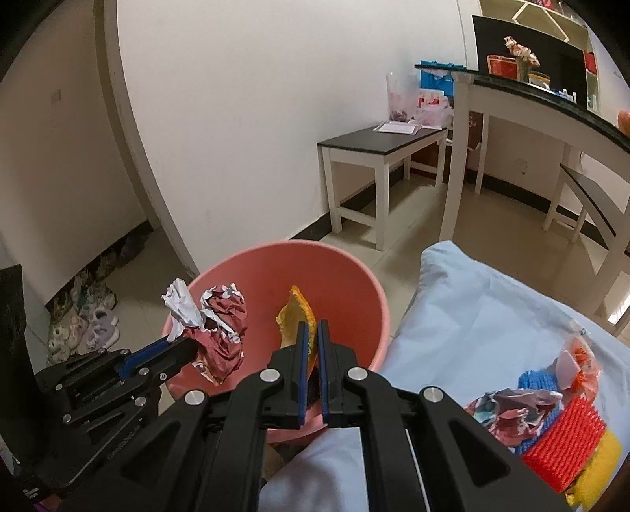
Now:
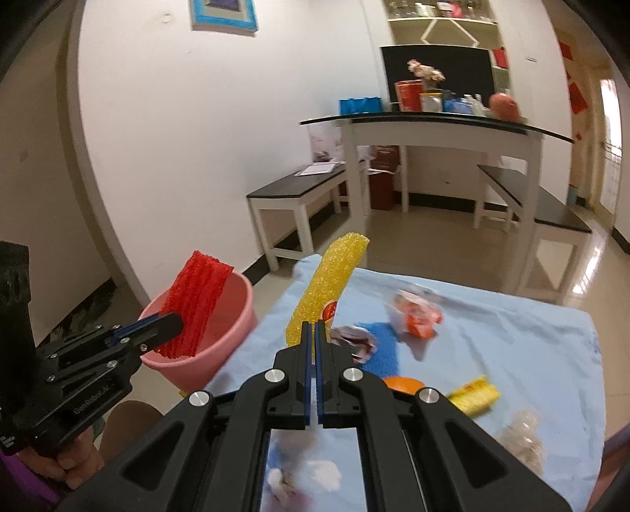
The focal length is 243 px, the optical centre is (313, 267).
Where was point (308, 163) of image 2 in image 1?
[385, 120]
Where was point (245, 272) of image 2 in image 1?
[306, 230]
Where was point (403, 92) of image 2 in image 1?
[495, 68]
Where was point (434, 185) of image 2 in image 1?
[510, 172]
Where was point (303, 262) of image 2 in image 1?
[439, 252]
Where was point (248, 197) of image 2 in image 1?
[320, 145]
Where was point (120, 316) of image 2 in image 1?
[154, 264]
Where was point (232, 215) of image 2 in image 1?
[299, 164]
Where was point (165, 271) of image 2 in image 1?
[211, 221]
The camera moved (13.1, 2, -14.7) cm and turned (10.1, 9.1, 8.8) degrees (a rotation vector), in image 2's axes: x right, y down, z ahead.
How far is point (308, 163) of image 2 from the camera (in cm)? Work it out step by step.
Match in image 1: (385, 120)
Lens distortion: too large to triangulate
Depth ≈ 152.7 cm
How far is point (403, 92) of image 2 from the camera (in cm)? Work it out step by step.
Match in image 1: (495, 68)
Lens distortion: too large to triangulate
Depth ≈ 113.9 cm
